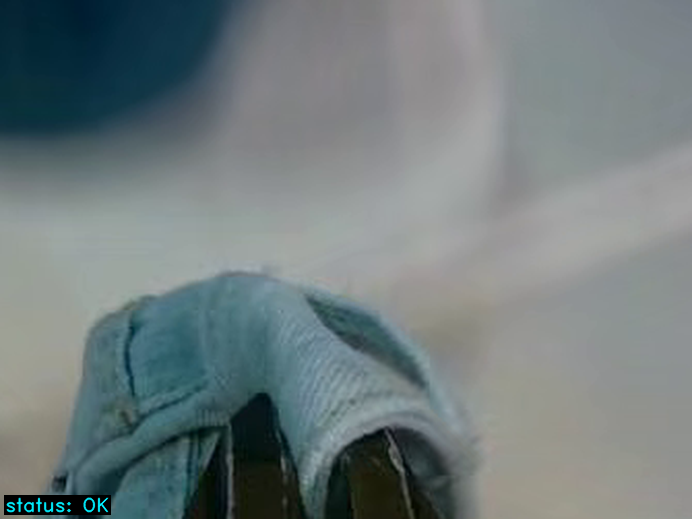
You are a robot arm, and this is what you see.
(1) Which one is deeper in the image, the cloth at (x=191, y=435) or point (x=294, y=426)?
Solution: The cloth at (x=191, y=435).
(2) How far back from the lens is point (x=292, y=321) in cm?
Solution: 11.5 cm.
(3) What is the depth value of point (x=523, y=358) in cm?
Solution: 89.7 cm.
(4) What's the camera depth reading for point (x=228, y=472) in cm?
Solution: 8.5 cm.
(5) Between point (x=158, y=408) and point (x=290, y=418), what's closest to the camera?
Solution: Point (x=290, y=418).
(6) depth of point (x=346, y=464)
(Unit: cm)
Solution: 8.4 cm.
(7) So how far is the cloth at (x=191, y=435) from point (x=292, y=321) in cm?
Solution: 2.7 cm.
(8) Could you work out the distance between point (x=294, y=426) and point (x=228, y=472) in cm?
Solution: 0.9 cm.
